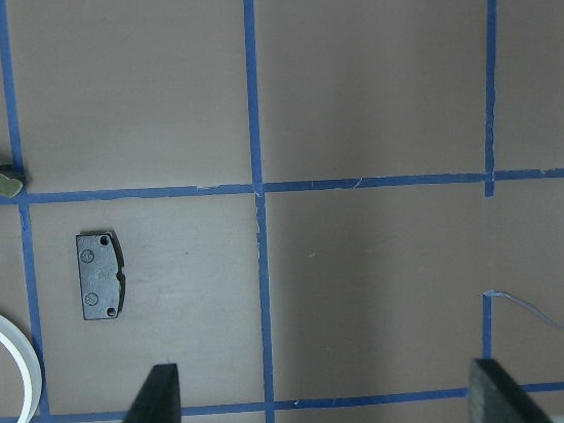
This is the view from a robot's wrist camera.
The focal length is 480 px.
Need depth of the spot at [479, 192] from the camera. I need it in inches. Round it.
20
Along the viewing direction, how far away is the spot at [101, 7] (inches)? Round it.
18
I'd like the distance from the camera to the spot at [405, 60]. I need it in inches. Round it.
19
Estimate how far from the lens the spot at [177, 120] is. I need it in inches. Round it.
19
